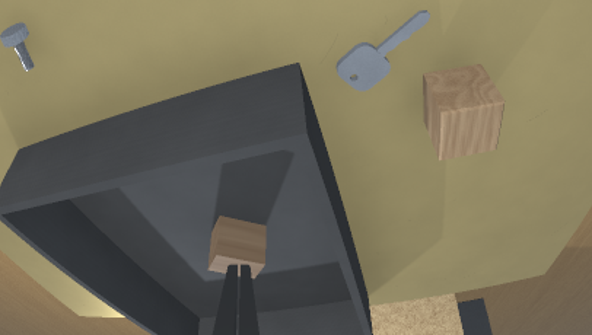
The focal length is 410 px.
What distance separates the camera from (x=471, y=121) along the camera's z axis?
0.182m

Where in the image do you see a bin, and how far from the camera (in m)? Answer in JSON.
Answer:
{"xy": [180, 214], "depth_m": 0.275}

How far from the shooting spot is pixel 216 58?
18.9cm

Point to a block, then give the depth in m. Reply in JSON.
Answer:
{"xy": [461, 111], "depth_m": 0.178}

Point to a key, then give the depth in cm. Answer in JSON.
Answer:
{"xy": [375, 58], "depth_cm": 19.0}

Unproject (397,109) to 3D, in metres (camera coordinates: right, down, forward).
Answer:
(0.056, -0.031, 0.219)

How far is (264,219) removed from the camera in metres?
0.282

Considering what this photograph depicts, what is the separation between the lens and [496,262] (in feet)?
1.196

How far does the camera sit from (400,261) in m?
0.345

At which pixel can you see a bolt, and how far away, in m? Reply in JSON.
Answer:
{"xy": [16, 38], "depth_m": 0.155}

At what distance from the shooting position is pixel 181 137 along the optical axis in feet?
0.589

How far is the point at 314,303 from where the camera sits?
39.4 cm

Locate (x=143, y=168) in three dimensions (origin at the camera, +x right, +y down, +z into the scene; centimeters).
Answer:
(-6.7, 0.0, 17.3)

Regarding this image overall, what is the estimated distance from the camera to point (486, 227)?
31.5 cm
